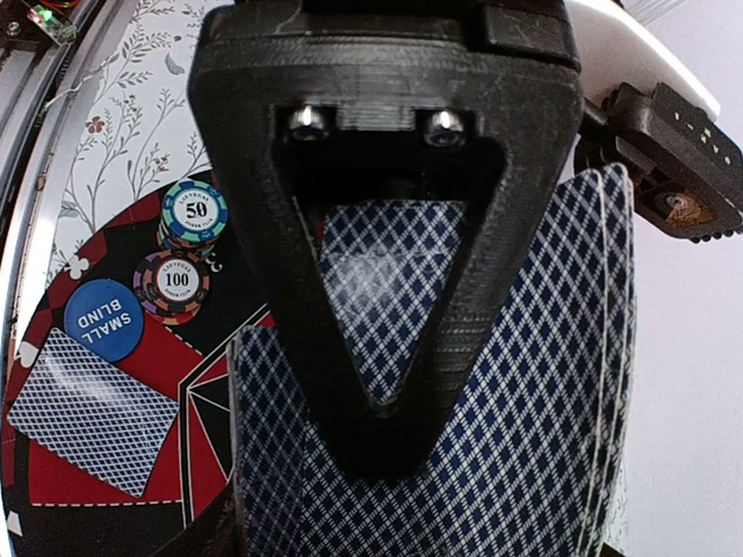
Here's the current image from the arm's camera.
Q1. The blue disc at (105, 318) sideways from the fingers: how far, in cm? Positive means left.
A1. 15.2

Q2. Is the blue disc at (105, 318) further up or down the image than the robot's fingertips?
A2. up

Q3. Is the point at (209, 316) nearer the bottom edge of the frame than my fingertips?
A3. no

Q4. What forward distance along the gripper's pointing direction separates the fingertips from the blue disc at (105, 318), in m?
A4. 0.097

